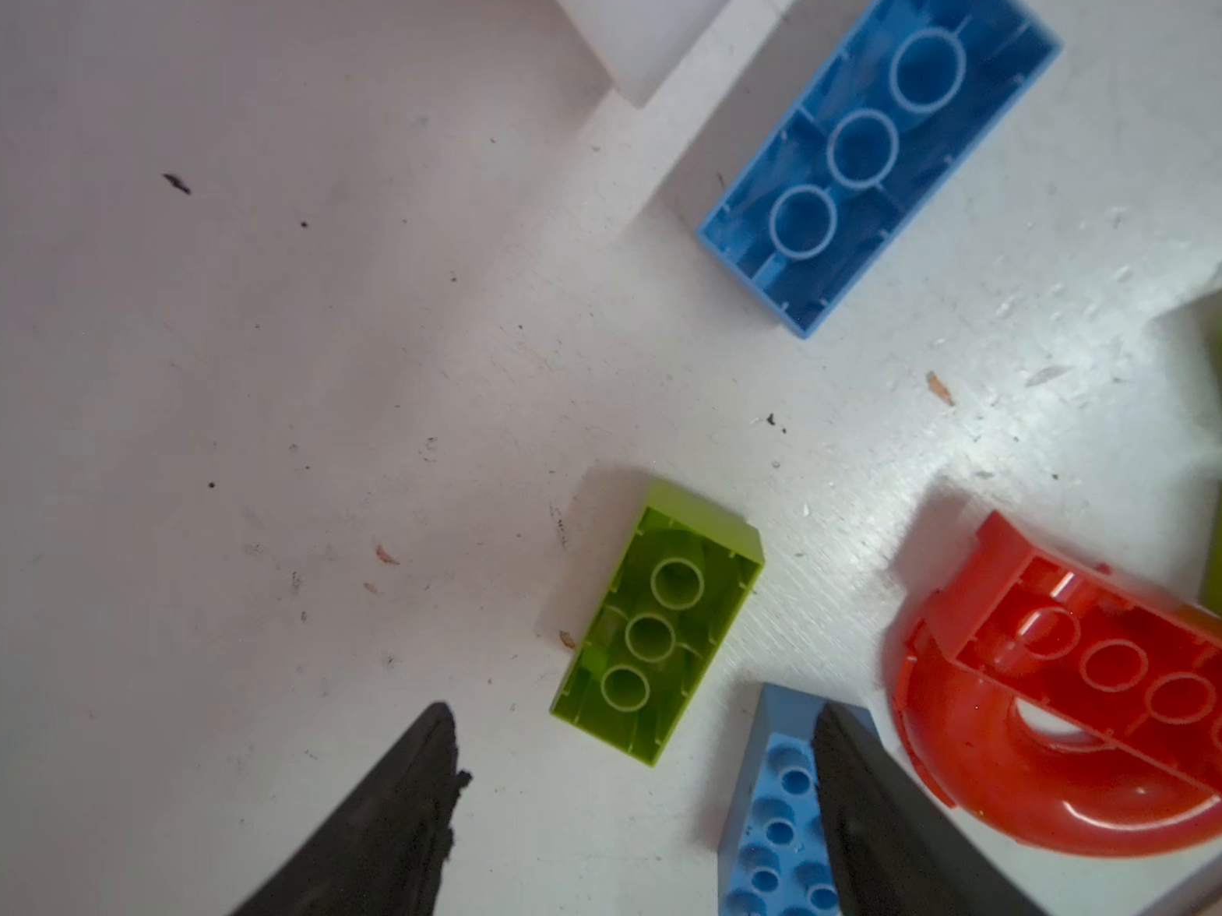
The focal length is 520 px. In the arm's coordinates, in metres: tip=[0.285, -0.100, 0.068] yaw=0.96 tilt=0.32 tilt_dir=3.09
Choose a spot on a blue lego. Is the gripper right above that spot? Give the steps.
Blue lego: at (945, 51)
Where the gripper would land: (658, 622)
Offset right in the image ≈ 0.054 m
Offset up in the image ≈ 0.116 m
Image right, in the arm's axes = (cos(yaw), sin(yaw)) = (cos(0.96), sin(0.96)) = (0.574, 0.819)
Image up, in the arm's axes = (-sin(yaw), cos(yaw)) = (-0.819, 0.574)
Move = offset right × image right + offset up × image up = 0.054 × (0.574, 0.819) + 0.116 × (-0.819, 0.574) = (-0.064, 0.111) m
New position = tip + move = (0.285, -0.100) + (-0.064, 0.111) = (0.221, 0.011) m
Distance to move = √((-0.064)² + 0.111²) = 0.128 m
Lined up (within 0.02 m)? 0.128 ≥ 0.02, so no
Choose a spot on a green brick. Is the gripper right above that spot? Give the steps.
Green brick: at (690, 560)
Where the gripper would land: (658, 622)
Offset right in the image ≈ 0.008 m
Offset up in the image ≈ 0.017 m
Image right, in the arm's axes = (cos(yaw), sin(yaw)) = (cos(0.96), sin(0.96)) = (0.574, 0.819)
Image up, in the arm's axes = (-sin(yaw), cos(yaw)) = (-0.819, 0.574)
Move = offset right × image right + offset up × image up = 0.008 × (0.574, 0.819) + 0.017 × (-0.819, 0.574) = (-0.009, 0.016) m
New position = tip + move = (0.285, -0.100) + (-0.009, 0.016) = (0.276, -0.084) m
Distance to move = √((-0.009)² + 0.016²) = 0.018 m
Lined up (within 0.02 m)? 0.018 < 0.02, so yes
